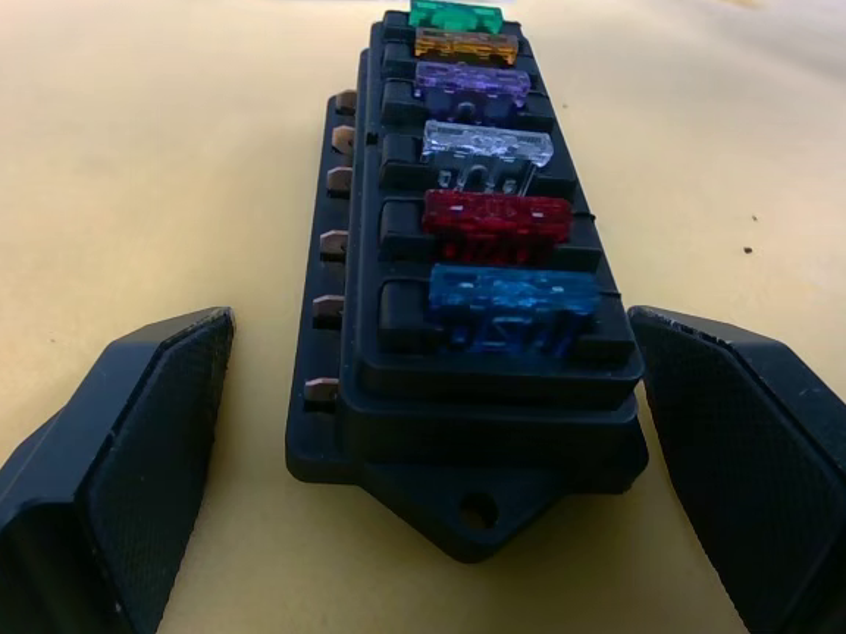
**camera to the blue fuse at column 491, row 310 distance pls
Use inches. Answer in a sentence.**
I'd say 2.9 inches.

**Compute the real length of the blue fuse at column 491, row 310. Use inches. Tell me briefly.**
close to 0.8 inches

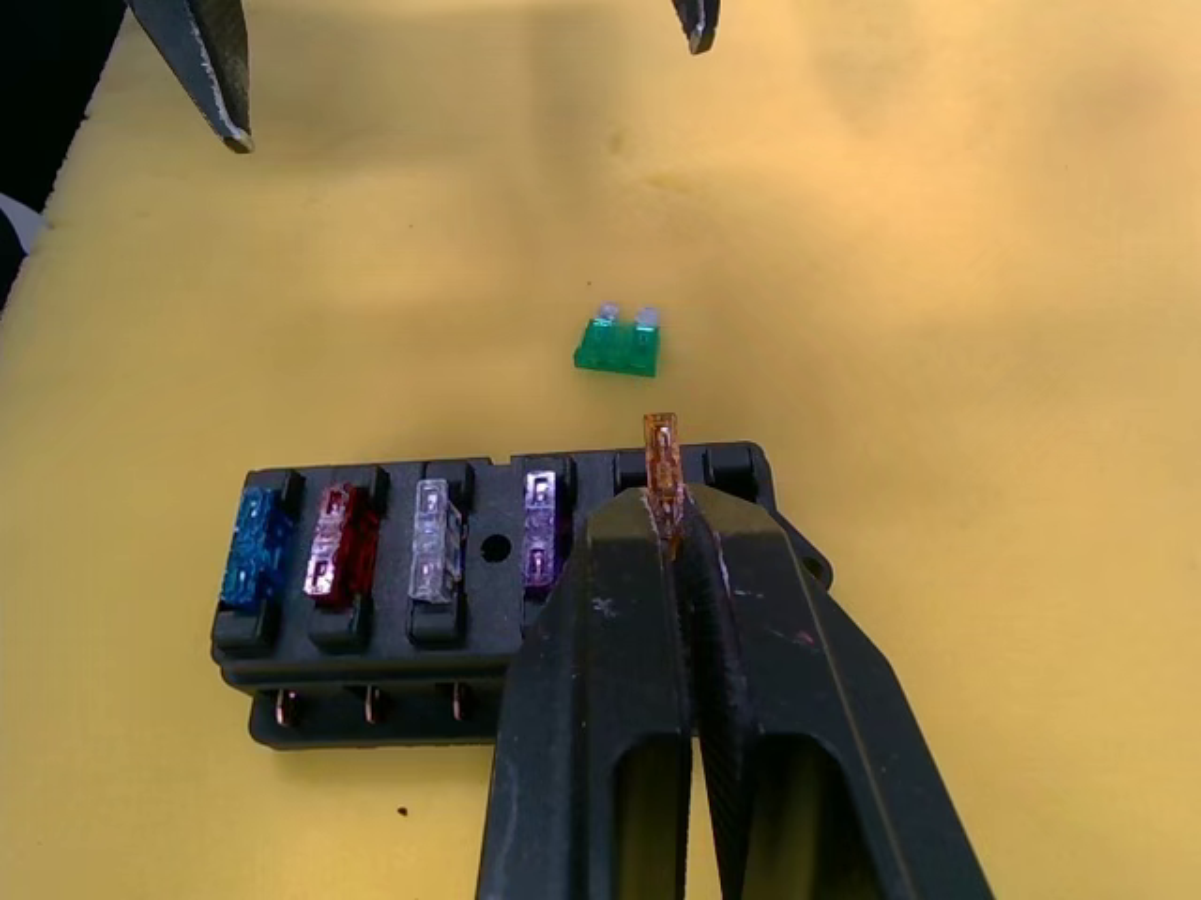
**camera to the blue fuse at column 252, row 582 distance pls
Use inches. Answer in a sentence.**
I'd say 4.7 inches.

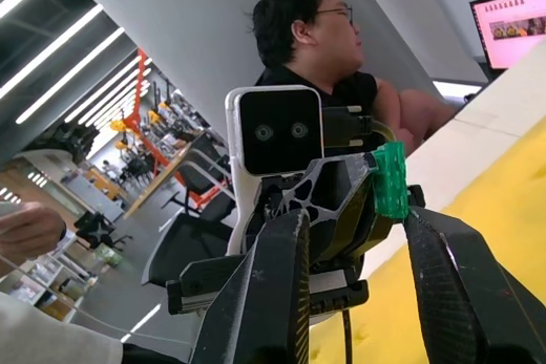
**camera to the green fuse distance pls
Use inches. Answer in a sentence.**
I'd say 3.9 inches.

